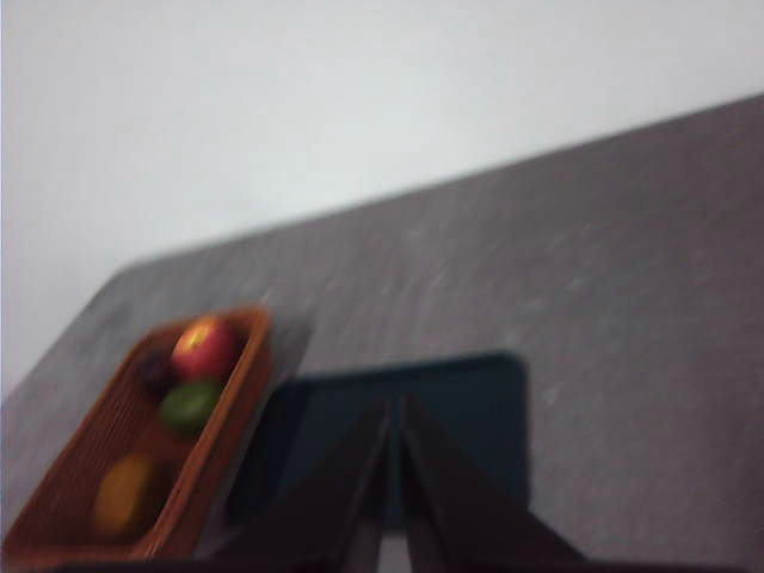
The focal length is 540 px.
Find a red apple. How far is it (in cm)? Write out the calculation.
Position in the image: (205, 351)
Opposite edges: (192, 378), (224, 320)
Size in pixels = sqrt((224 - 192)^2 + (378 - 320)^2) = 66 px
True size ≈ 7.0 cm
Depth = focal length * true size / size in pixels = 540 * 7.0 / 66 = 57.3 cm
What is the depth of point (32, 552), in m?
0.479
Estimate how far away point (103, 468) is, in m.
0.561
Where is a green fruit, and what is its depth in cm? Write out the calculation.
Position in the image: (186, 408)
Opposite edges: (175, 430), (200, 380)
Size in pixels = sqrt((200 - 175)^2 + (430 - 380)^2) = 56 px
True size ≈ 5.4 cm
Depth = focal length * true size / size in pixels = 540 * 5.4 / 56 = 52.1 cm
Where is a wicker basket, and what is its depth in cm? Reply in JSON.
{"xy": [51, 534], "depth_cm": 50.6}
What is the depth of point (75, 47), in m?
0.774
